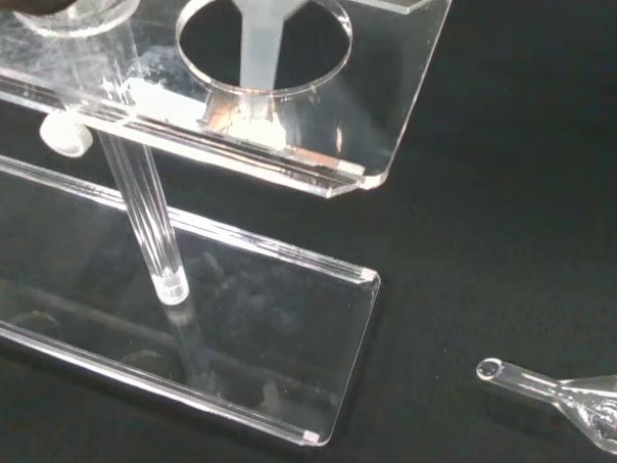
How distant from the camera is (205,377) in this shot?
0.305 m

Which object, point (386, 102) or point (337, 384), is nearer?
point (386, 102)

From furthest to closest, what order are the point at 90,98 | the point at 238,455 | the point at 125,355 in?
the point at 125,355
the point at 238,455
the point at 90,98

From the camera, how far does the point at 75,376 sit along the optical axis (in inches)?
11.99

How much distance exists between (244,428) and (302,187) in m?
0.180

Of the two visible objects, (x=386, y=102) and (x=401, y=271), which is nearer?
(x=386, y=102)

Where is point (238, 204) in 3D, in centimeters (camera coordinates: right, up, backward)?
(-4.1, 1.6, -36.4)

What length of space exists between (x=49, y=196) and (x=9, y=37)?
21.2cm

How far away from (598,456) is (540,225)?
0.129 metres

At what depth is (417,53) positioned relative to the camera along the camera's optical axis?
167 mm

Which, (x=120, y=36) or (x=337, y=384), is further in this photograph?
(x=337, y=384)

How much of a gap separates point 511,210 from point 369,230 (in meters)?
0.086

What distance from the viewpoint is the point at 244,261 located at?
1.120ft

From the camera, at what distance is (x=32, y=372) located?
12.01 inches

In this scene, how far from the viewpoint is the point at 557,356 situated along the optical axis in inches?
12.52

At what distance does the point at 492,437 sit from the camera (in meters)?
0.295

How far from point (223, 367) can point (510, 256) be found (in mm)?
169

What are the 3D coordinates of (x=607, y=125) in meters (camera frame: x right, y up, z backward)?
(0.193, 0.069, -0.408)

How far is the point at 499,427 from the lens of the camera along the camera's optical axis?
0.976ft

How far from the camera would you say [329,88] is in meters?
0.158

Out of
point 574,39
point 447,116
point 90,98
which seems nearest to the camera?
point 90,98

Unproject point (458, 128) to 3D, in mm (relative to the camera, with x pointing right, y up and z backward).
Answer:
(96, 67, -403)

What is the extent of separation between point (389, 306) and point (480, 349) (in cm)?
5.0
